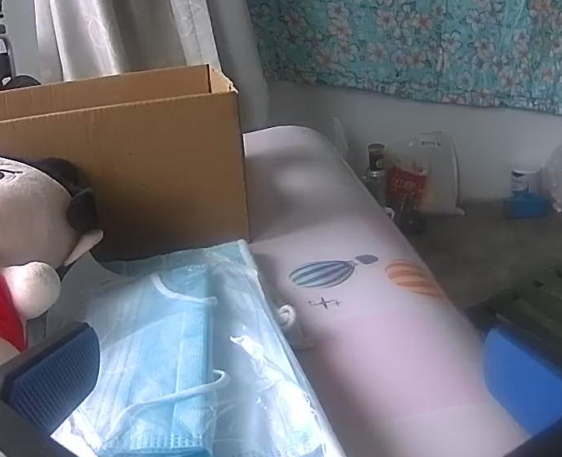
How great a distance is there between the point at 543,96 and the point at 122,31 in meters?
1.366

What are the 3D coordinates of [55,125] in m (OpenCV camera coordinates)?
(-0.170, -0.076, 0.432)

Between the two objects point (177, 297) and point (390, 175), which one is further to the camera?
point (390, 175)

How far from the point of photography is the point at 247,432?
252mm

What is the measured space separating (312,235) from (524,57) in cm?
157.3

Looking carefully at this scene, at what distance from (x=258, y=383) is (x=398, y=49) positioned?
5.369ft

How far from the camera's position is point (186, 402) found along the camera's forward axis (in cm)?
26.4

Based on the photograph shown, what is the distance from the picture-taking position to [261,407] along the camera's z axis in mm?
267

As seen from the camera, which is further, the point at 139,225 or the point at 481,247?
the point at 481,247

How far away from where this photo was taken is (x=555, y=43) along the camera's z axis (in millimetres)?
1759

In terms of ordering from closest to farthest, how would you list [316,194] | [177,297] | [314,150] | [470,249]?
[177,297], [316,194], [314,150], [470,249]

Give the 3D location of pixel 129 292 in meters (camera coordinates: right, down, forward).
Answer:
(-0.097, 0.041, 0.379)

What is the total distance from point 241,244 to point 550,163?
1688 millimetres

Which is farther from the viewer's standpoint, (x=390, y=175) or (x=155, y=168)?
(x=390, y=175)

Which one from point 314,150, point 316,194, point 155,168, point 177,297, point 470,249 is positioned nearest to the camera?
point 177,297

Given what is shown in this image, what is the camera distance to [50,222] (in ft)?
1.075

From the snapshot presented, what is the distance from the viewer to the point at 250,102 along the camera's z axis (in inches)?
47.28

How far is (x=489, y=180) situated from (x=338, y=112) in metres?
0.556

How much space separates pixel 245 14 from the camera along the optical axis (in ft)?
3.761

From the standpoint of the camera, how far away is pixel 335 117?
1845mm

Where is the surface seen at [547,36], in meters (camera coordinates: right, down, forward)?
(0.852, -0.609, 1.750)

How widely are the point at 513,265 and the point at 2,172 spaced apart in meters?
1.473

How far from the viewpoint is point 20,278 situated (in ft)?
0.914
